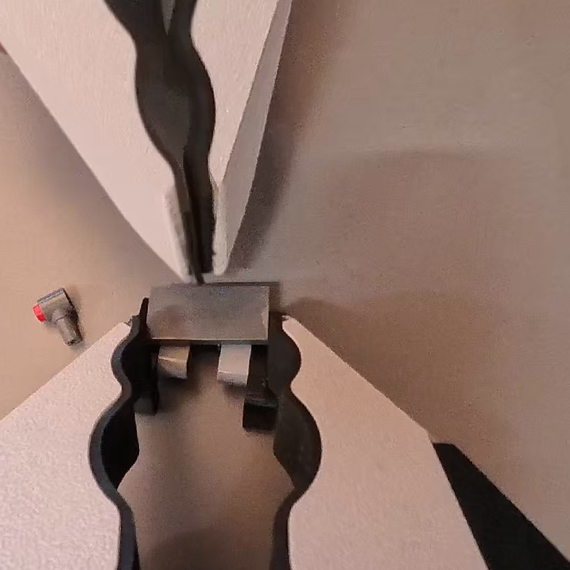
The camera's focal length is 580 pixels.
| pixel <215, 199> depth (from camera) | 13 cm |
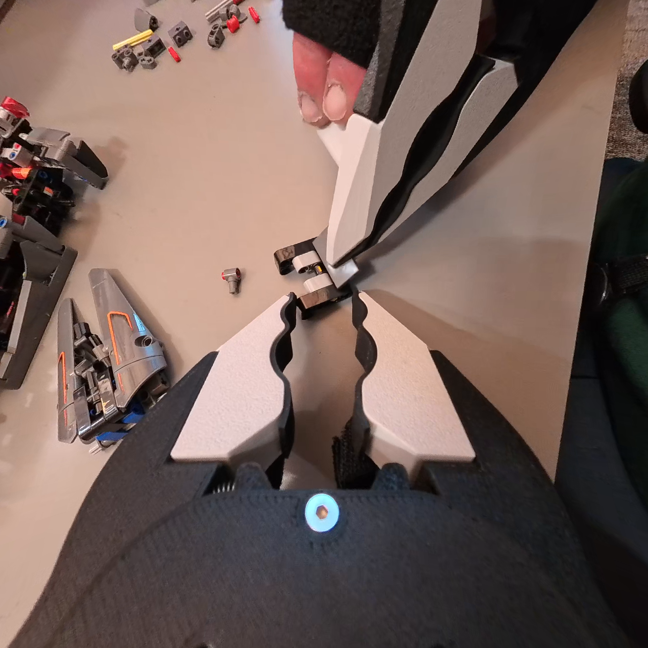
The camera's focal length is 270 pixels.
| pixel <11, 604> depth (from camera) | 15 cm |
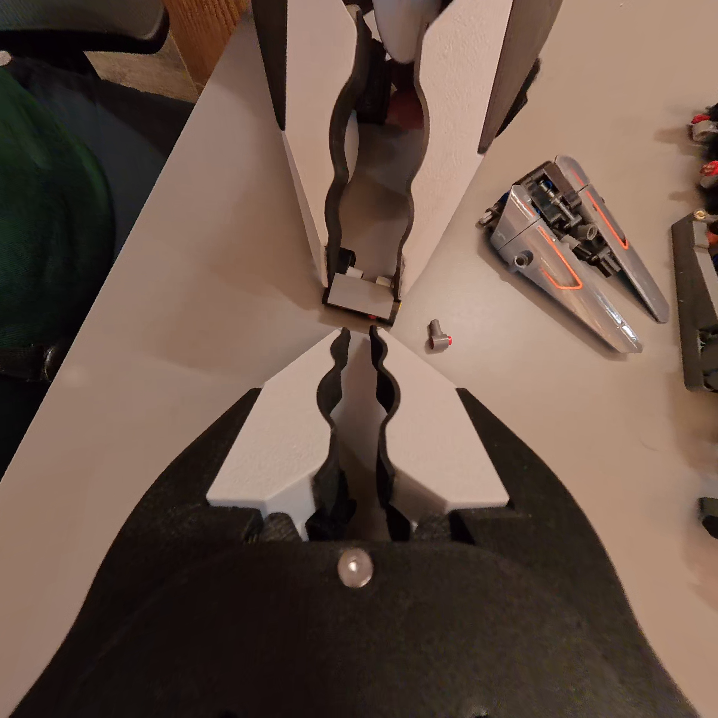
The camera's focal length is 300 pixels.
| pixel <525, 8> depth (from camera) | 9 cm |
